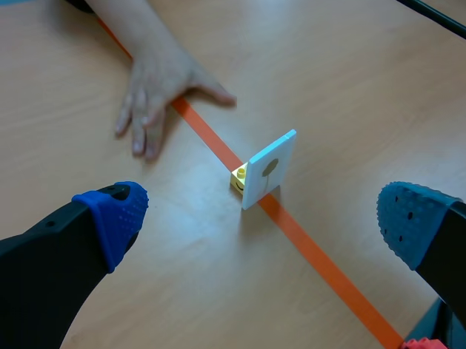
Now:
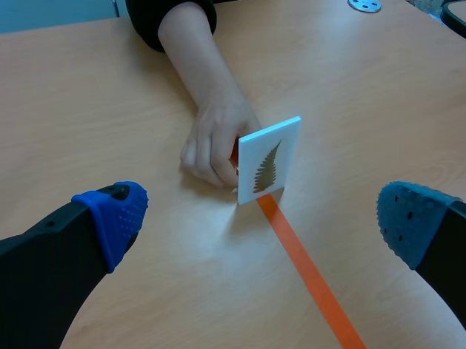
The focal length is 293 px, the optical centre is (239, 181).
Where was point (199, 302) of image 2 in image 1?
[195, 285]
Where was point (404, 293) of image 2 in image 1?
hidden
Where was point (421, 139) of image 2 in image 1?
[374, 95]
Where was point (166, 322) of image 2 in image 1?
[164, 312]
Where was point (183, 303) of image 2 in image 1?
[178, 289]
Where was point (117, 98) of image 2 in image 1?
[59, 88]
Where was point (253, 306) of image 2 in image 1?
[250, 277]
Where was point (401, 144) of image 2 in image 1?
[358, 102]
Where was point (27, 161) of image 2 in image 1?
out of view
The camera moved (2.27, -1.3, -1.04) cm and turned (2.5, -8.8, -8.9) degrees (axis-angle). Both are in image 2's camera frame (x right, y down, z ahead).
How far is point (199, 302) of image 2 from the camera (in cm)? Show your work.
Match in image 1: (195, 285)
Lens distortion: small
Without the rotation = (195, 285) rotated by (-2.5, 8.8, 8.9) degrees = (223, 293)
Shift in x = 223 − 199 = 24 px
Pixels from centre = 223 − 239 = -16 px
Depth = (focal length × move right − pixels from centre × move ahead) / shift = (293 × 2.27 − (-16) × (-1.04)) / 24 = (665.11 − 16.64) / 24 = 648.47 / 24 = 27.0 cm
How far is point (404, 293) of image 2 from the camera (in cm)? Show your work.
Match in image 1: hidden, so can't triangulate
Depth ≈ 28.9 cm
